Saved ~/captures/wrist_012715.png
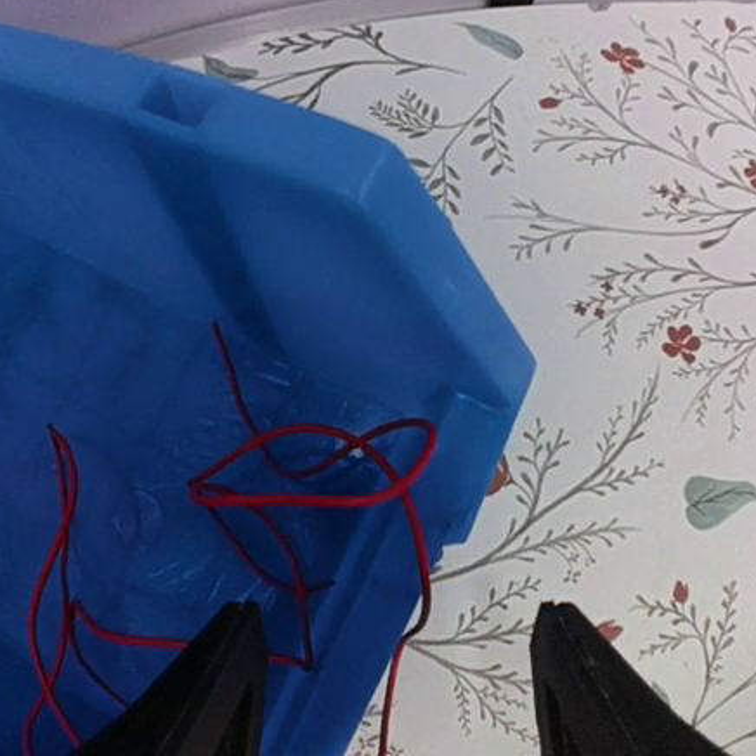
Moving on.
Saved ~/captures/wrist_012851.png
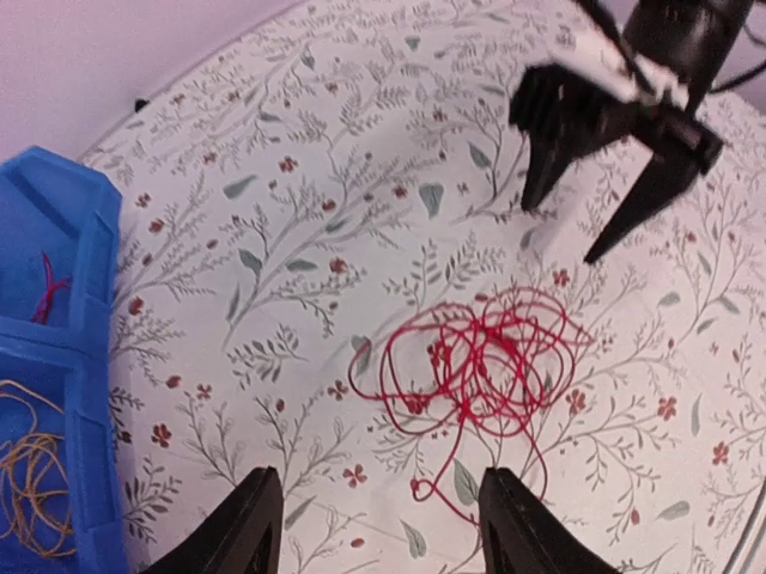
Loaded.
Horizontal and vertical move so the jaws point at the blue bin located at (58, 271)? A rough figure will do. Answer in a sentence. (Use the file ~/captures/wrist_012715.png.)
Slide 12 centimeters to the left and 3 centimeters up.
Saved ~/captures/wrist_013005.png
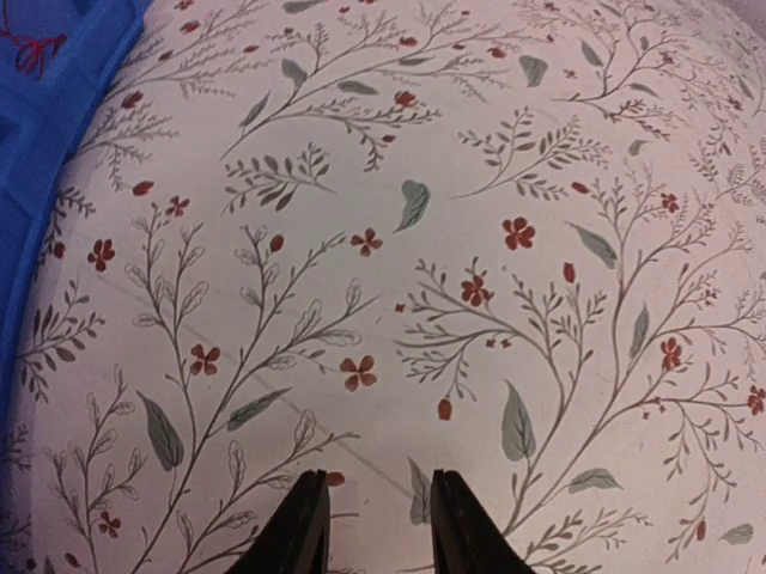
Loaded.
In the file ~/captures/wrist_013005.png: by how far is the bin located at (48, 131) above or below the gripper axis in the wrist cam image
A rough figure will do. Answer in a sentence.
Shift 9 centimeters up to line up.
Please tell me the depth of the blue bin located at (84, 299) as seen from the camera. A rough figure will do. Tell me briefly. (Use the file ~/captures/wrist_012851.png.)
Roughly 23 centimeters.
